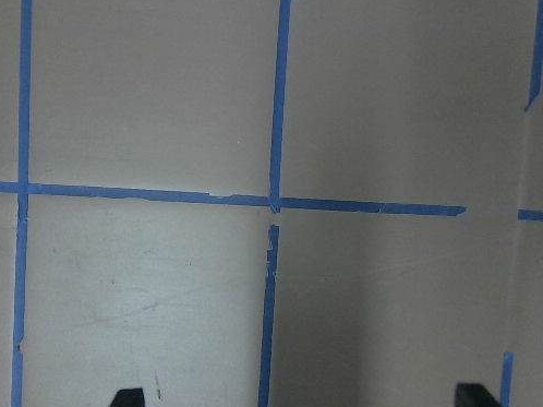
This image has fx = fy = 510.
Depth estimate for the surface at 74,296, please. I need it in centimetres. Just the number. 48.2
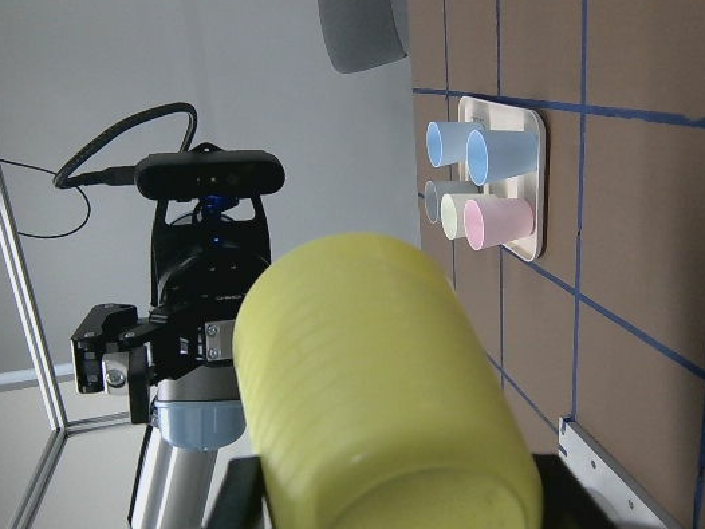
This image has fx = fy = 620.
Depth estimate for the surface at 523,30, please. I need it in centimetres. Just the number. 85.8
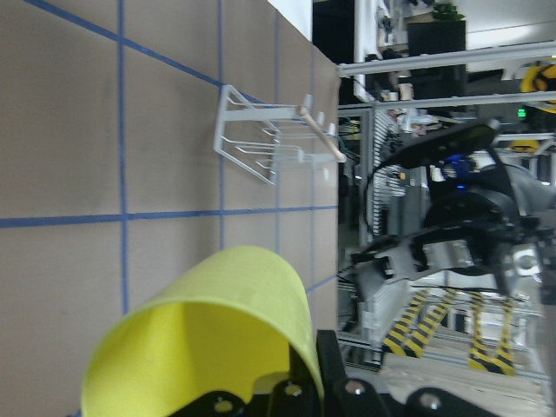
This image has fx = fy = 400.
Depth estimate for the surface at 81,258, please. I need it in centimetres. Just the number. 49.8
